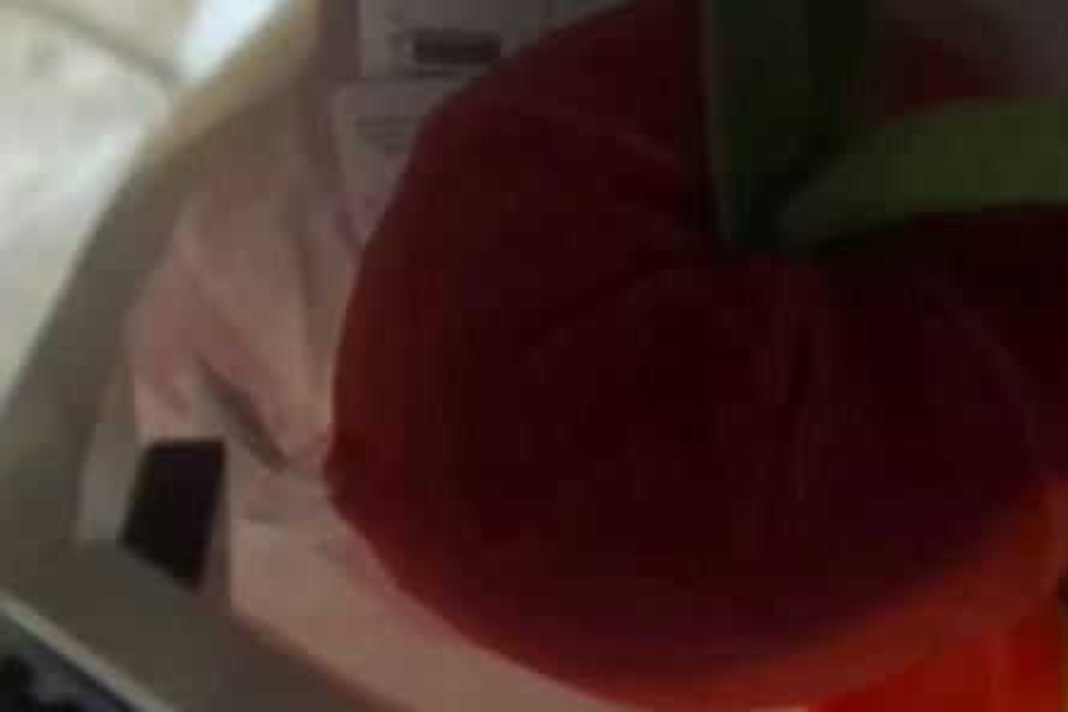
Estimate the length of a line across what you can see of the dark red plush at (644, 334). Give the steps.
True size ≈ 8.1 cm
Opposite edges: (406, 171), (1049, 611)
Size in pixels = sqrt((1049 - 406)^2 + (611 - 171)^2) = 779 px
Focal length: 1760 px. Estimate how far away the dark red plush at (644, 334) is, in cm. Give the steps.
Depth = focal length * true size / size in pixels = 1760 * 8.1 / 779 = 18.3 cm
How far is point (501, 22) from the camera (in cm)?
21.2
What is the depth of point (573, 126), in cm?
18.6
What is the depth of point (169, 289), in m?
0.250
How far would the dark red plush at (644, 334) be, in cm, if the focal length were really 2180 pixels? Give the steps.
Depth = focal length * true size / size in pixels = 2180 * 8.1 / 779 = 22.7 cm
